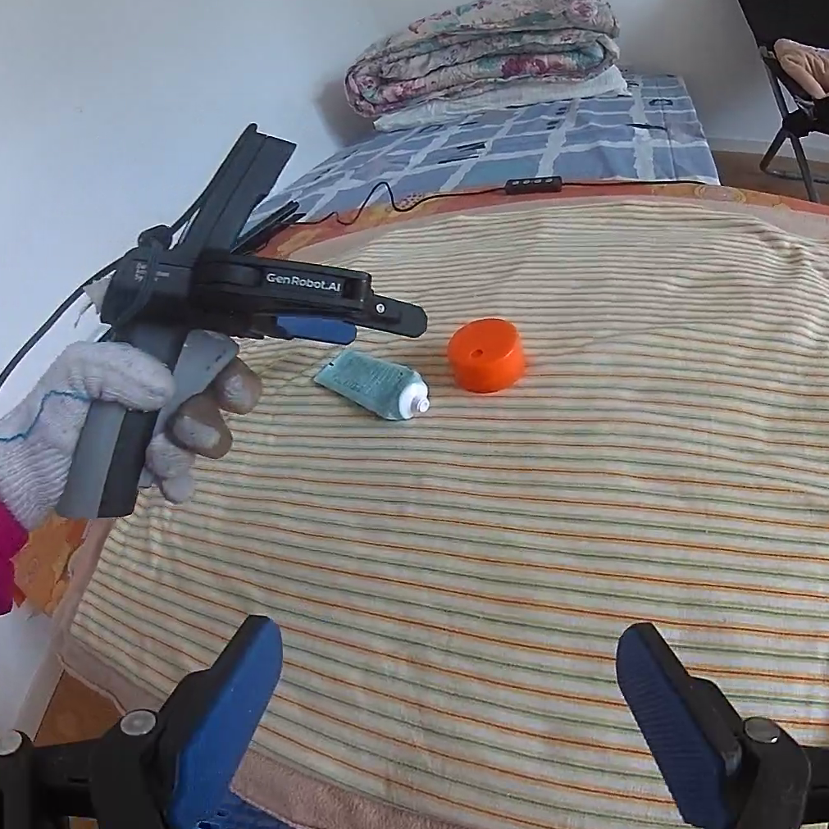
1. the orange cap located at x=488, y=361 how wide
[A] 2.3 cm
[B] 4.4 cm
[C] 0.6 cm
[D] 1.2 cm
B
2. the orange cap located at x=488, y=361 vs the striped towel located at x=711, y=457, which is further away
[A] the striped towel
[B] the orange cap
B
